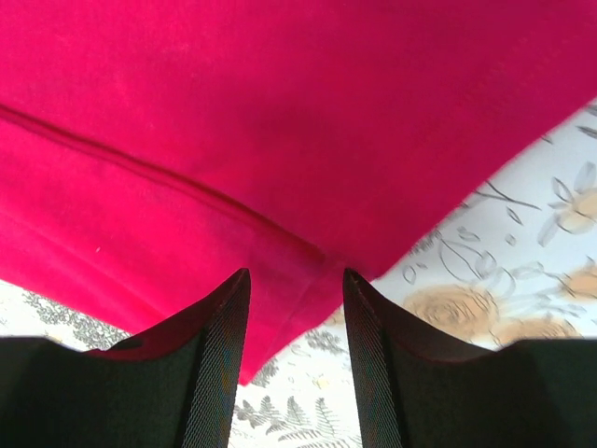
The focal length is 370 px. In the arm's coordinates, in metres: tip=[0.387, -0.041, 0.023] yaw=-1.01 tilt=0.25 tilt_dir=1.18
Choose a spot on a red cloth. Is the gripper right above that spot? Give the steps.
Red cloth: at (187, 142)
Spot straight below the gripper: (296, 269)
Offset right in the picture: about -0.037 m
Offset up in the picture: about 0.054 m
Picture right, in the arm's axes = (cos(yaw), sin(yaw)) = (cos(-1.01), sin(-1.01)) = (0.532, -0.847)
Picture up, in the arm's axes = (-sin(yaw), cos(yaw)) = (0.847, 0.532)
Move = offset right * picture right + offset up * picture up = -0.037 * (0.532, -0.847) + 0.054 * (0.847, 0.532) = (0.026, 0.060) m
New position = tip + move = (0.387, -0.041) + (0.026, 0.060) = (0.413, 0.019) m
Length of the move = sqrt(0.026^2 + 0.060^2) = 0.065 m
Lined up (within 0.02 m)? 0.065 >= 0.02, so no
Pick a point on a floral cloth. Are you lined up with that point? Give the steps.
Floral cloth: at (505, 273)
Spot straight below the gripper: (296, 269)
Offset right in the picture: about 0.081 m
Offset up in the picture: about 0.007 m
Picture right, in the arm's axes = (cos(yaw), sin(yaw)) = (cos(-1.01), sin(-1.01)) = (0.532, -0.847)
Picture up, in the arm's axes = (-sin(yaw), cos(yaw)) = (0.847, 0.532)
Move = offset right * picture right + offset up * picture up = 0.081 * (0.532, -0.847) + 0.007 * (0.847, 0.532) = (0.049, -0.065) m
New position = tip + move = (0.387, -0.041) + (0.049, -0.065) = (0.436, -0.106) m
Length of the move = sqrt(0.049^2 + (-0.065)^2) = 0.081 m
Lined up (within 0.02 m)? 0.081 >= 0.02, so no
